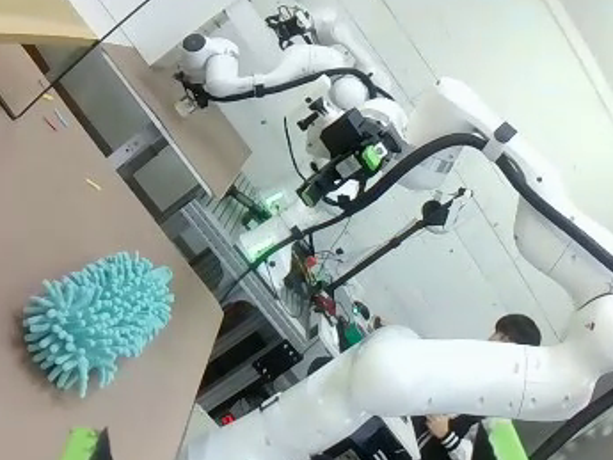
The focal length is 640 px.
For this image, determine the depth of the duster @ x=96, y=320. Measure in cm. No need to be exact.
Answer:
59 centimeters
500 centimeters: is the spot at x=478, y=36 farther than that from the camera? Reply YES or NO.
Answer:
NO
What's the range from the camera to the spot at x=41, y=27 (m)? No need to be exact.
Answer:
0.61 meters
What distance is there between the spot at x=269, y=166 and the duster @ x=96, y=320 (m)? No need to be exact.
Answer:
2.65 meters
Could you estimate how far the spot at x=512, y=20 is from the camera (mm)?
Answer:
3005 millimeters
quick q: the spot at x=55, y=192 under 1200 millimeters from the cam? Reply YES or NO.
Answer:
YES
